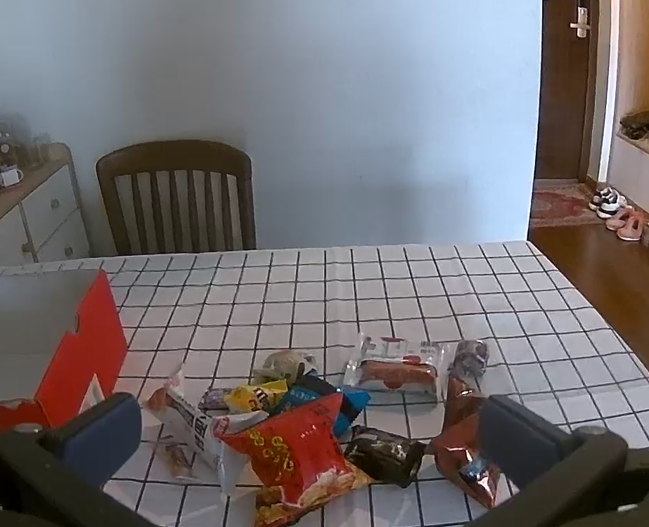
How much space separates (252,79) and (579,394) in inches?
40.61

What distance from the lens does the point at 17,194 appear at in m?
1.008

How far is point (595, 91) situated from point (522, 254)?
253.7cm

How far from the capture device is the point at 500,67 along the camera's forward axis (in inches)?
47.23

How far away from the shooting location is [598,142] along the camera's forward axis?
8.875 ft

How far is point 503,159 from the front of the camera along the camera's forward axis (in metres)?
1.316

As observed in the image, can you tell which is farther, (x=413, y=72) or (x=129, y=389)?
(x=413, y=72)

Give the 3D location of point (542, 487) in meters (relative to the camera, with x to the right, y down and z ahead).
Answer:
(0.033, 0.033, 0.068)

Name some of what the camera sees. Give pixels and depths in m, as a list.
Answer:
- small dark wrapper (384, 452): 0.379 m

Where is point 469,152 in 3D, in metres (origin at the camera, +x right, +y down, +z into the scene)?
(0.376, -0.289, 1.306)

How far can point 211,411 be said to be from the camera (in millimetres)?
459

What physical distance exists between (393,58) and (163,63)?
0.556m

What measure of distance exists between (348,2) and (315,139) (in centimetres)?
35.2

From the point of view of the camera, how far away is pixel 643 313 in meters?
1.770

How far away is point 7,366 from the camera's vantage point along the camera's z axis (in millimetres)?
516

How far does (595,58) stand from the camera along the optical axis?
256.9 centimetres

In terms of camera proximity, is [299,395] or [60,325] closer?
[299,395]

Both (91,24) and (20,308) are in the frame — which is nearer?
(20,308)
